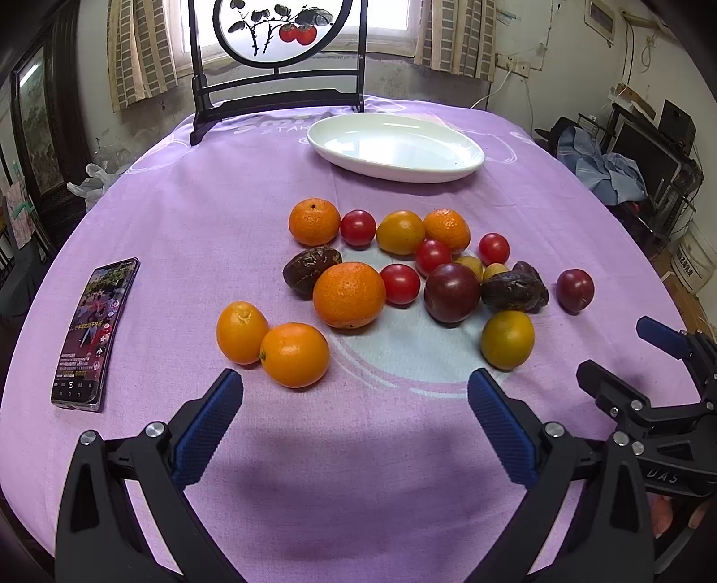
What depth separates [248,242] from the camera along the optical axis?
235mm

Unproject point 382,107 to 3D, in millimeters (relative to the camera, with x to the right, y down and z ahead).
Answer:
(65, -433, 526)

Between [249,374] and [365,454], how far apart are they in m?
0.09

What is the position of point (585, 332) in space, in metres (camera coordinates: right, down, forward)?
(0.209, 0.033, 0.183)

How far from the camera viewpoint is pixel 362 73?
1.363 feet

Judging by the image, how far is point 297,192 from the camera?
287mm

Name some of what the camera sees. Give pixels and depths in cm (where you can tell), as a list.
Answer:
- phone (95, 332)
- empty white oval plate (394, 145): 37.5 cm

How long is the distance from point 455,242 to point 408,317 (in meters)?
0.08

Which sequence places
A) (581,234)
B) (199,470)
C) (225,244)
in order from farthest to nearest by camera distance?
(581,234) → (225,244) → (199,470)

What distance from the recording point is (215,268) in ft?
0.70

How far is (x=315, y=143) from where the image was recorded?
0.30 m

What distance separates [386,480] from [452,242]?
0.18 metres

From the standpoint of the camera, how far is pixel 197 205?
0.892 ft

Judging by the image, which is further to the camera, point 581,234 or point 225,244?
point 581,234

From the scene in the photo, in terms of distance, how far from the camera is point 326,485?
0.12m

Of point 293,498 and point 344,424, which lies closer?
point 293,498

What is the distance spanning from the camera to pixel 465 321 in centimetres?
18.9

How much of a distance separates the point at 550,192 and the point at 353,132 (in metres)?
0.34
